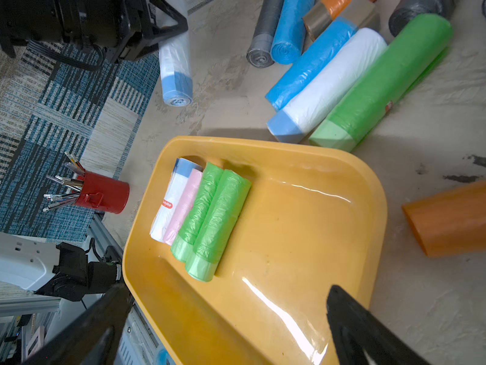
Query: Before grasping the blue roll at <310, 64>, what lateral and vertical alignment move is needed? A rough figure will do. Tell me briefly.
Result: 11 centimetres to the right and 10 centimetres up.
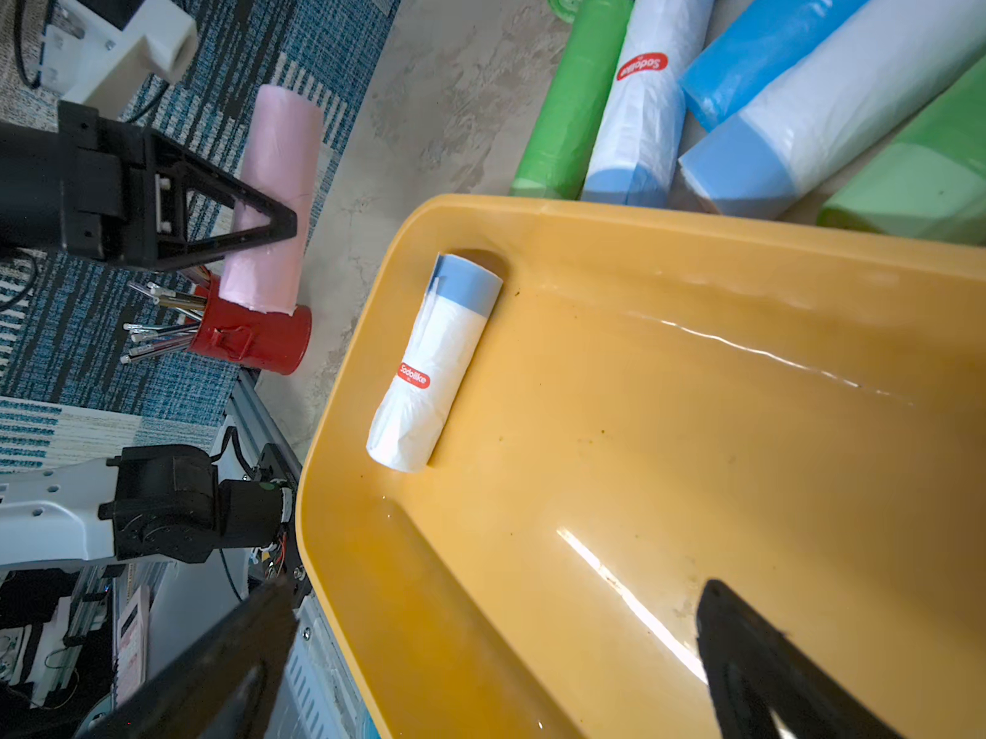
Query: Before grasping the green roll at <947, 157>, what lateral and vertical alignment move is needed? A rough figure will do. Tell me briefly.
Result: 15 centimetres to the right and 8 centimetres up.
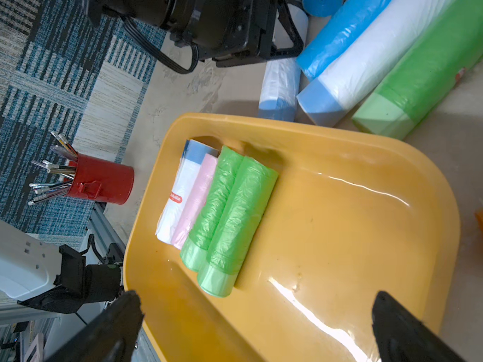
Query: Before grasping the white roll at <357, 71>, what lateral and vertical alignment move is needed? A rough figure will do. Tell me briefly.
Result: 9 centimetres to the right and 7 centimetres up.
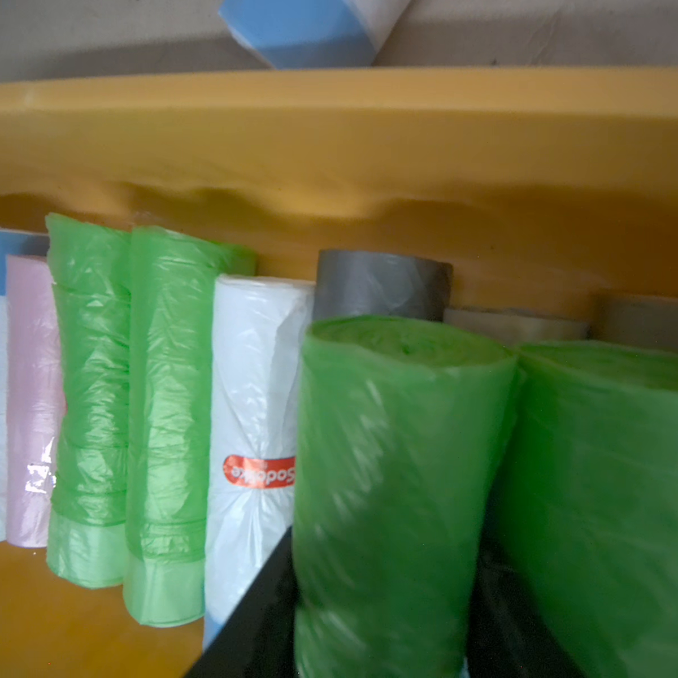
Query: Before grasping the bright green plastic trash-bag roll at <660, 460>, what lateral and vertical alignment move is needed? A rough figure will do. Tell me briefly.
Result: 4 centimetres to the right and 4 centimetres up.
